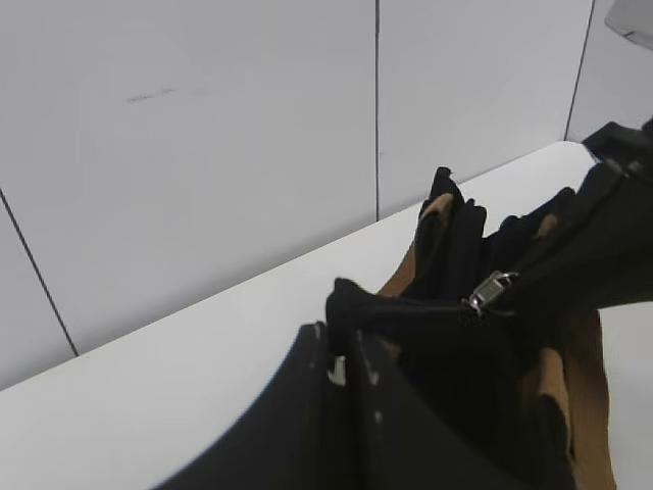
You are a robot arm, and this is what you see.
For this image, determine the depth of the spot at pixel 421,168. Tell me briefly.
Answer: I'd estimate 69.7cm.
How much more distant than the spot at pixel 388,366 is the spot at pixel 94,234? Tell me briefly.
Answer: Around 37.6cm, I think.
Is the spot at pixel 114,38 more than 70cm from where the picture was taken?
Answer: nope
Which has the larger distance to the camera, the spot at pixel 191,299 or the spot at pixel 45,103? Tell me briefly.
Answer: Looks like the spot at pixel 191,299.
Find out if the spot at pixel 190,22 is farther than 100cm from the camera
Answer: nope
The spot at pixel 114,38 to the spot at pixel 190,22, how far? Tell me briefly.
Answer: It comes to 6.4cm.
